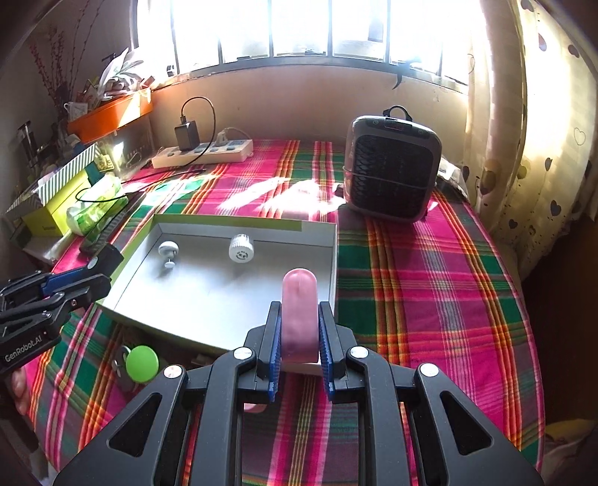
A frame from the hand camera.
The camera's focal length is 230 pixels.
sensor-to-surface at <402, 307> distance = 20.4 cm
far object the surface at <163, 229> vs the surface at <250, 126> = The surface at <250, 126>
the surface at <384, 384> depth from viewpoint = 6.1 cm
the surface at <126, 297> depth estimate = 21.1 cm
the surface at <429, 125> distance from lens = 43.9 cm
the surface at <250, 126> distance from the surface at <429, 125> = 45.3 cm
